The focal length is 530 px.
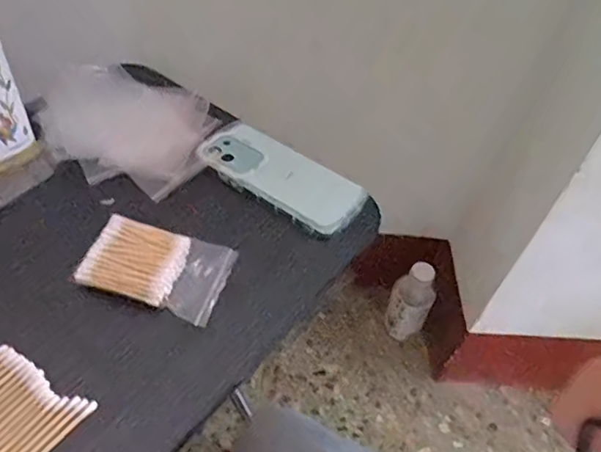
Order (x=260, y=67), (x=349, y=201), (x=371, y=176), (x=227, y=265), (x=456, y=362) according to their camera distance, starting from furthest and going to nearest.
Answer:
(x=456, y=362), (x=371, y=176), (x=260, y=67), (x=349, y=201), (x=227, y=265)

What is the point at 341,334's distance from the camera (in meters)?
0.985

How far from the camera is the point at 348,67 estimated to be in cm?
66.7

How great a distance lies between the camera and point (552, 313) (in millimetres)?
769

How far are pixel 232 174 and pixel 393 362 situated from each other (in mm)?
587

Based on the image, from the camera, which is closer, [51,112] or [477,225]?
[51,112]

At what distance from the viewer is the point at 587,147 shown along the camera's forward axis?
551 millimetres

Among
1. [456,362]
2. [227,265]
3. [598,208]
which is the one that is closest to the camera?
[227,265]

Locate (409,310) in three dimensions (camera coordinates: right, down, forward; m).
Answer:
(0.186, 0.143, 0.911)

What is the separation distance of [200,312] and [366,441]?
559mm

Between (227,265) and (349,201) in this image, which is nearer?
(227,265)

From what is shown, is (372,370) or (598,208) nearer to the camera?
(598,208)

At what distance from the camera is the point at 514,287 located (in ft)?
2.489

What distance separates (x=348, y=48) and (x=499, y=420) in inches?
26.13

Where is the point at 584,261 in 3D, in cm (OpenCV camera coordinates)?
(36.6, 4.6, 68.8)

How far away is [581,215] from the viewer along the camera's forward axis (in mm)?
634

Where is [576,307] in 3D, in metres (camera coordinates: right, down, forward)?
(0.389, 0.115, 0.753)

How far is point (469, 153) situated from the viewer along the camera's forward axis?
65.3 centimetres

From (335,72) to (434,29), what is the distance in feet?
0.559

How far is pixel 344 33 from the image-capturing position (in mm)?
632

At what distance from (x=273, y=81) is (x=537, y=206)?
0.370m

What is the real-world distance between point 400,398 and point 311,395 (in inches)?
6.08

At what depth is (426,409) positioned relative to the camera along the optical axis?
0.910 metres
